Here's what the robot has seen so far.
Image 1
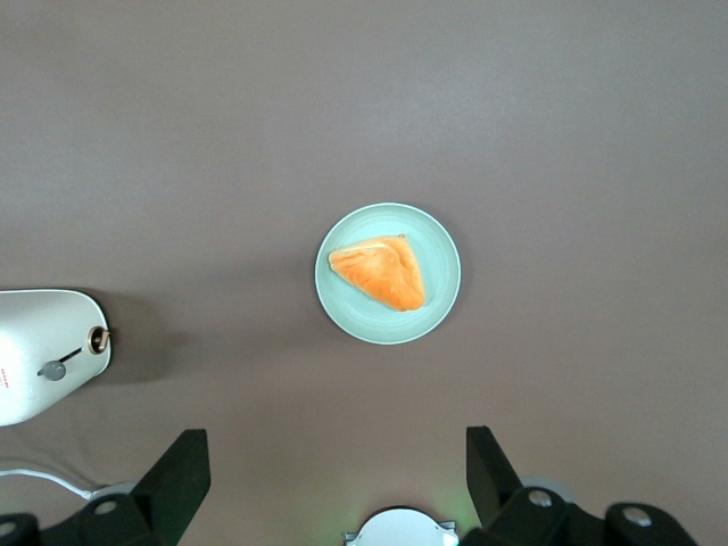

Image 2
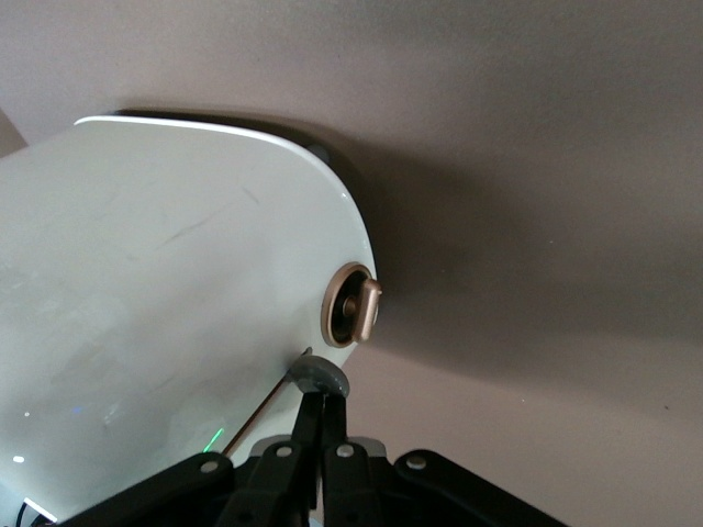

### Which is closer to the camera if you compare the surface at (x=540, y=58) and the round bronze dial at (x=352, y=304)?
the surface at (x=540, y=58)

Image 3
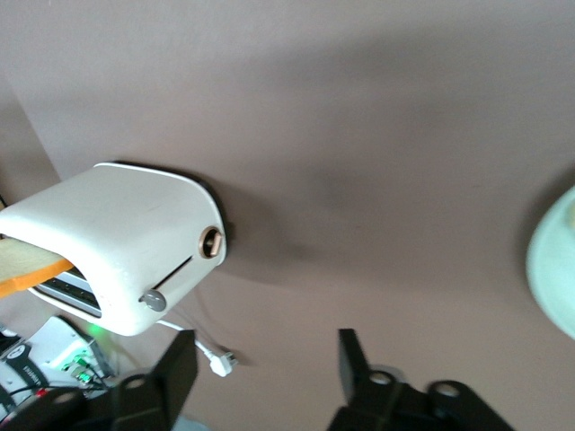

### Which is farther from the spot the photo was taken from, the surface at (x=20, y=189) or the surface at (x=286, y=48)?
the surface at (x=20, y=189)

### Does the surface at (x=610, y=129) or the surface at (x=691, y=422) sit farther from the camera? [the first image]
the surface at (x=691, y=422)

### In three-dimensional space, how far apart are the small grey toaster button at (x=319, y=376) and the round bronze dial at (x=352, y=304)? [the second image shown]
about 4.4 centimetres

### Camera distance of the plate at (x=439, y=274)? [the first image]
about 61.8 centimetres

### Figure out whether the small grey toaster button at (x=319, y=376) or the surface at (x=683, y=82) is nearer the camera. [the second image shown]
the surface at (x=683, y=82)

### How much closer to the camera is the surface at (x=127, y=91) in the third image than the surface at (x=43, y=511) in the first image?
31.0 centimetres

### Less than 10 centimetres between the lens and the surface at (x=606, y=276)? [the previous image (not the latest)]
no

